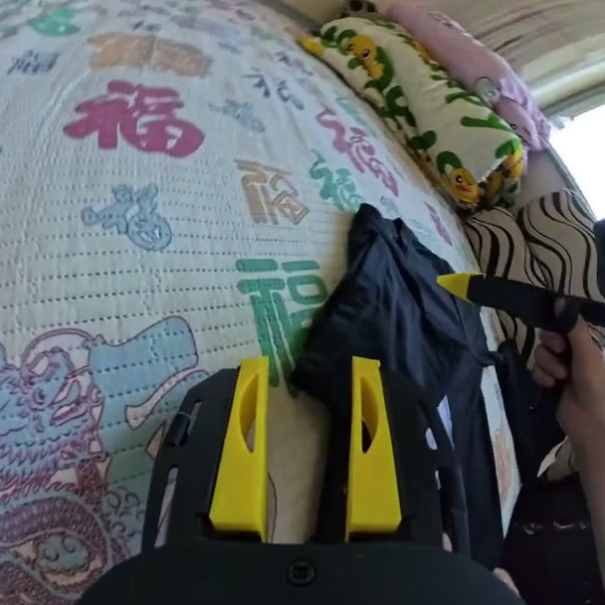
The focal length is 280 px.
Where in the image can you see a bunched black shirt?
[399,323]

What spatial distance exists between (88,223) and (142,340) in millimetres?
84

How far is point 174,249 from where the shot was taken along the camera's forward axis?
17.3cm

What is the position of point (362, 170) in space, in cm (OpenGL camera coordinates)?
(9.6, 22.0, -43.7)

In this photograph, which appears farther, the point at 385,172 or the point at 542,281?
the point at 542,281

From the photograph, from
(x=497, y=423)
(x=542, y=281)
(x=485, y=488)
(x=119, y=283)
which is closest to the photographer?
(x=119, y=283)

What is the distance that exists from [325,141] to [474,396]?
0.46 metres

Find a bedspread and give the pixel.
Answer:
(76,194)

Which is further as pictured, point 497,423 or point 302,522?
point 497,423

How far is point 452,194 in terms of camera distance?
90.3 cm

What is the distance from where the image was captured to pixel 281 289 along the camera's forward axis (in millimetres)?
216

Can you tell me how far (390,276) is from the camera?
28.8 centimetres

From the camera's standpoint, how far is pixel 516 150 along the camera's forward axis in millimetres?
660

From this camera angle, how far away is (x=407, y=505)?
55mm

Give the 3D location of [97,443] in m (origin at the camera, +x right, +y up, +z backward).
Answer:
(-0.100, -0.062, -0.101)

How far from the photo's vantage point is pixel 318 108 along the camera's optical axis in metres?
0.46

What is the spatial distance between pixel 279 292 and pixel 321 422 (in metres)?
0.10

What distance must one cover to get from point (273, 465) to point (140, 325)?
0.374ft

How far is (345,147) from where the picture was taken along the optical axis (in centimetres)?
43.6
